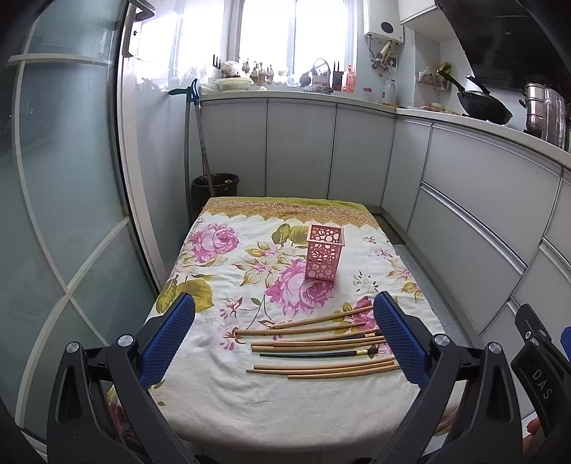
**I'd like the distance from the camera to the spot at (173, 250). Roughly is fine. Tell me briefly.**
Depth: 91 cm.

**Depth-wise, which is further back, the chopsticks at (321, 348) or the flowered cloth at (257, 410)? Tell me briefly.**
Probably the chopsticks.

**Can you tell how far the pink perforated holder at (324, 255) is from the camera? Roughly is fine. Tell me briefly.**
The camera is 45 cm from the pink perforated holder at (324, 255).

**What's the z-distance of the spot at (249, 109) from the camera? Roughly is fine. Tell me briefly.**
Its depth is about 111 cm.

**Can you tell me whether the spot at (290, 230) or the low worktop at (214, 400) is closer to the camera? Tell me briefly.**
Should be the low worktop at (214, 400).

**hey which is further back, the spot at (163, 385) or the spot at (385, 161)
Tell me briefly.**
The spot at (385, 161) lies farther out.

